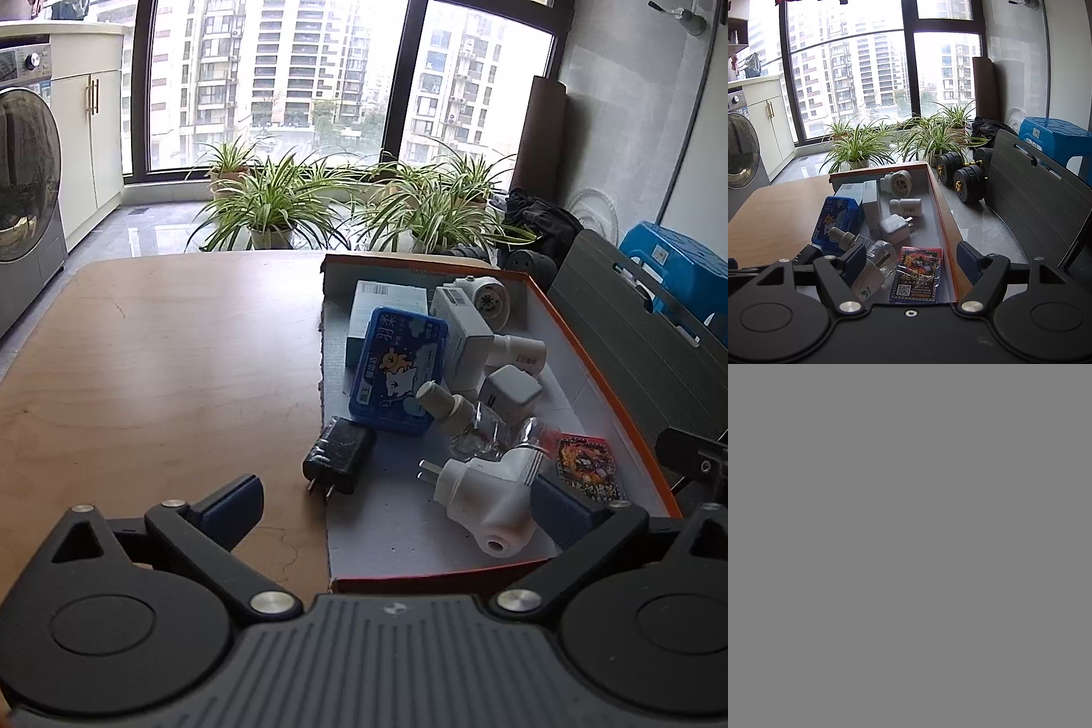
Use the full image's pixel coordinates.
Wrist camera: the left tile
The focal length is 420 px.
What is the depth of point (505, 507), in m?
0.216
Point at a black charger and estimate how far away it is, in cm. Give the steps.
Pixel: (338, 454)
Endpoints: (322, 489), (351, 423)
Apparent size = sqrt((351 - 322)^2 + (489 - 423)^2) = 72 px
Real size ≈ 4.8 cm
Depth = focal length * real size / apparent size = 420 * 4.8 / 72 = 28.0 cm
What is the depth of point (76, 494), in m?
0.216
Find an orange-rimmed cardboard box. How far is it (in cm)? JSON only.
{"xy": [613, 404], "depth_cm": 30.7}
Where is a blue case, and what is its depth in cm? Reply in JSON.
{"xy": [398, 373], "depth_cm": 29.2}
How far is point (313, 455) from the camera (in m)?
0.255
